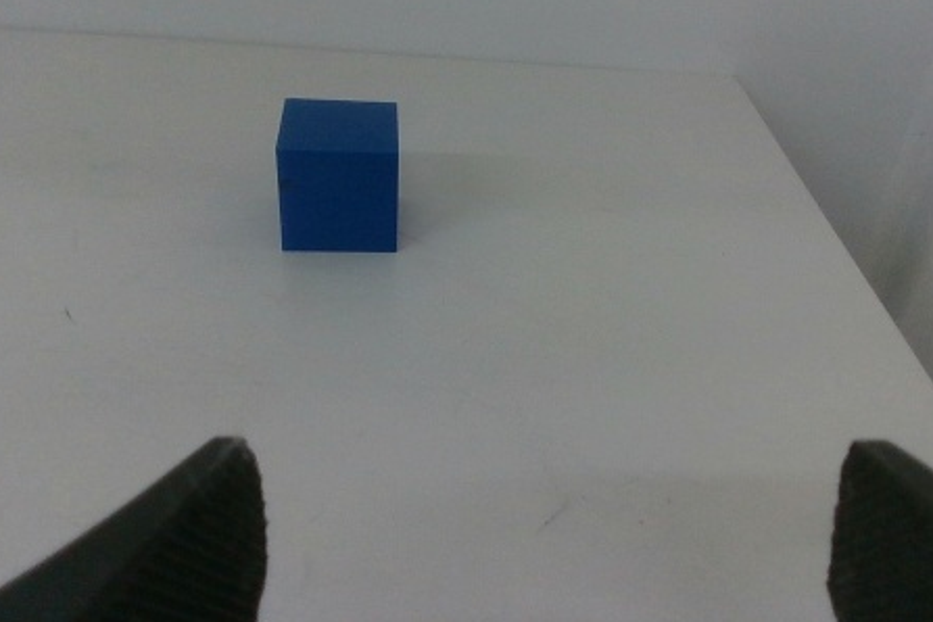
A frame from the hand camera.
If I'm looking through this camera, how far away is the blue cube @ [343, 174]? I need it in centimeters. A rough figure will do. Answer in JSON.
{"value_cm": 41}
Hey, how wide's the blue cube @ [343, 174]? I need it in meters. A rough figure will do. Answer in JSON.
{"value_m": 0.05}
